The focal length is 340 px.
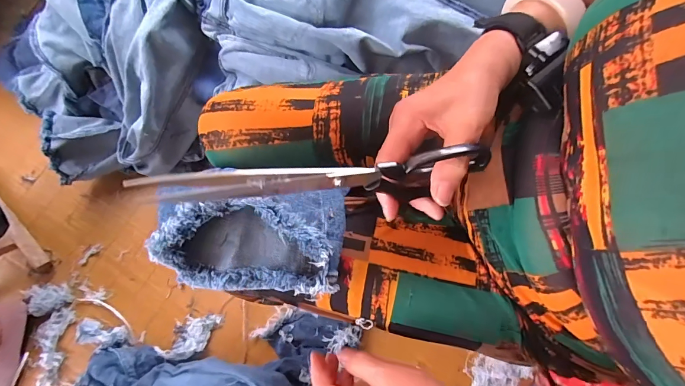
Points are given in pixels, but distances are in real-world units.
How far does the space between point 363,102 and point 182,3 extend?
0.455 meters

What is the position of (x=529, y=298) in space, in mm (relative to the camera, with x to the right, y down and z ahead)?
(167, 94, 304)

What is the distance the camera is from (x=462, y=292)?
32.4 cm

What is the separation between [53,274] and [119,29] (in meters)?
0.543

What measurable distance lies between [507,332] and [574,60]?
9.66 inches

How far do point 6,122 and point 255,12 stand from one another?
0.742 m

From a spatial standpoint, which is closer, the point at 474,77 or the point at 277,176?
the point at 277,176

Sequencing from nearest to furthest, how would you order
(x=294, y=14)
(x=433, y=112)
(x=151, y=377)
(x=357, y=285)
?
(x=433, y=112) < (x=357, y=285) < (x=294, y=14) < (x=151, y=377)

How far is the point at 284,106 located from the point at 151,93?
38.4 cm

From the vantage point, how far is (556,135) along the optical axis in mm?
277

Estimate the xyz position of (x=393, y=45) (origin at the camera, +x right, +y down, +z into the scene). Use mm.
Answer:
(81, -229, 536)

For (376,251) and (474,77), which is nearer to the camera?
(474,77)

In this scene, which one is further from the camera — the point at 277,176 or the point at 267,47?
the point at 267,47

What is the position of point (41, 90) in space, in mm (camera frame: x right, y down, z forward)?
(-631, -215, 730)

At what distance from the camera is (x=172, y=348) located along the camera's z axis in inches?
27.66

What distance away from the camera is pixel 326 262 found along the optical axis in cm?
28.2

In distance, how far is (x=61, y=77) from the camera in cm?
66.4

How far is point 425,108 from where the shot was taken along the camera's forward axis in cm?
27.2

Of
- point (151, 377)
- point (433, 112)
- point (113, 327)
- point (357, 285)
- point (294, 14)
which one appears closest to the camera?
point (433, 112)

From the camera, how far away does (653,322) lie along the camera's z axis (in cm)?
16.7

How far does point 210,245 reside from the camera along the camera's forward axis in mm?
284

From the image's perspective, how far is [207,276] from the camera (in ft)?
0.875

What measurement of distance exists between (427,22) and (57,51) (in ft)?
2.230
